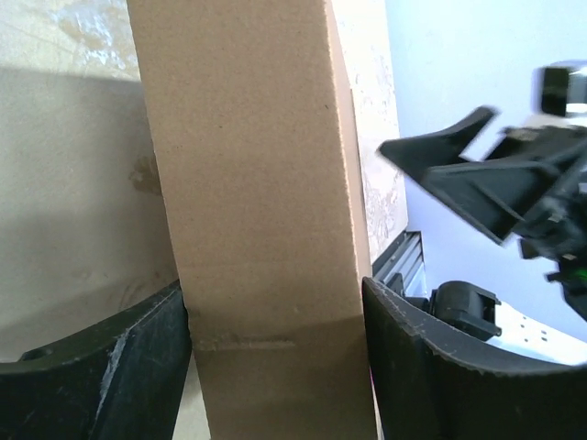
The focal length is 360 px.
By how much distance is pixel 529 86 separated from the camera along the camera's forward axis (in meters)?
0.626

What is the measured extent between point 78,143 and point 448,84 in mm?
682

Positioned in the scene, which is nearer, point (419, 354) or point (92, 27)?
point (419, 354)

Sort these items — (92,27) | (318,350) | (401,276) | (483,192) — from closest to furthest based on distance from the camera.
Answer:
(318,350)
(92,27)
(483,192)
(401,276)

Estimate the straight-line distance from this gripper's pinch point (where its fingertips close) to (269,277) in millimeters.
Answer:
40

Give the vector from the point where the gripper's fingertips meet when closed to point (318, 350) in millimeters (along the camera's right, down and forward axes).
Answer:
(14, 16, -36)

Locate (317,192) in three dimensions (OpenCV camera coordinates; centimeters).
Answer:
(0.5, -0.9, 10.3)

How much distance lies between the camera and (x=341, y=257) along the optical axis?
10.6 centimetres

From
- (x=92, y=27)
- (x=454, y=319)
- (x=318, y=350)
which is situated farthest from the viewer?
(x=454, y=319)

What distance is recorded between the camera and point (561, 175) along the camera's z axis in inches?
10.14

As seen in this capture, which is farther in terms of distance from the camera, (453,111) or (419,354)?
(453,111)

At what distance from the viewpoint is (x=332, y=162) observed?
0.102m

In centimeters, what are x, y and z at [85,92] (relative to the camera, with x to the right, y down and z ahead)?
(-11.0, -6.7, 18.2)

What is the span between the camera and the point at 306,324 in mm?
111

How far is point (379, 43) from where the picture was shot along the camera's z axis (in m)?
0.618

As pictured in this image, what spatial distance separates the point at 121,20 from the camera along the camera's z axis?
202 mm

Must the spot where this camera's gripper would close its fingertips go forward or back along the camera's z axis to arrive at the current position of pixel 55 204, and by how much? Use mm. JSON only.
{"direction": "forward", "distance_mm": 20}

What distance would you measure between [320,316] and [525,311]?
0.788 metres

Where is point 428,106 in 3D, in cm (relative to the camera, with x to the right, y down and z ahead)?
(25.8, -23.2, 70.8)

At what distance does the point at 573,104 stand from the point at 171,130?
0.334 metres

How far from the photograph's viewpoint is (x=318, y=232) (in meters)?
0.105

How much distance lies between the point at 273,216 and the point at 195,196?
0.97 inches

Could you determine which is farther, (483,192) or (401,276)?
(401,276)

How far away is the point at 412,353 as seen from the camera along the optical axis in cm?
7.8

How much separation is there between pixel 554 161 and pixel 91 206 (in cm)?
30.0

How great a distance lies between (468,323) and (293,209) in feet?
1.410

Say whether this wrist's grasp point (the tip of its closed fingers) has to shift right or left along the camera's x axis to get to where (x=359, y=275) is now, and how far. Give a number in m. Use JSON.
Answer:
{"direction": "right", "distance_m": 0.027}
